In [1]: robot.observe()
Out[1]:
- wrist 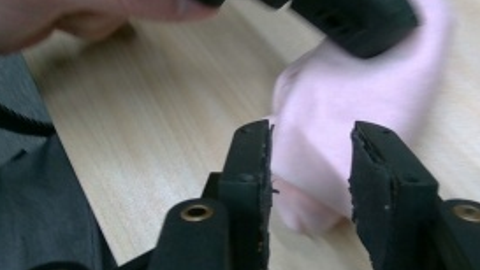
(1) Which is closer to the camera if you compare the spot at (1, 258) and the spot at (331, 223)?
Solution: the spot at (331, 223)
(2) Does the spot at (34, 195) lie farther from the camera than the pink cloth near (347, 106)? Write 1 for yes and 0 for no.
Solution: 1
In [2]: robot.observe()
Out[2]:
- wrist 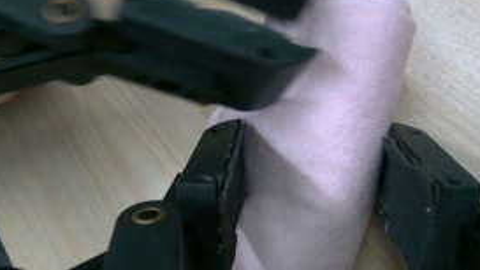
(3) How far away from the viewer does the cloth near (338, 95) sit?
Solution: 3.2 inches
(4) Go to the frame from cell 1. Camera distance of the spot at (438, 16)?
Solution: 5.1 inches
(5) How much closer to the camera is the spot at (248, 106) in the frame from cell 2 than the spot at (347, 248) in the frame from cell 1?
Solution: 1.9 inches
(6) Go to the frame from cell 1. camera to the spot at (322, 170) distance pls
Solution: 4.5 inches
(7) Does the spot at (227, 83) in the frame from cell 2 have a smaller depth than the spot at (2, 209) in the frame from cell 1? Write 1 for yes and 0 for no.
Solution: 1
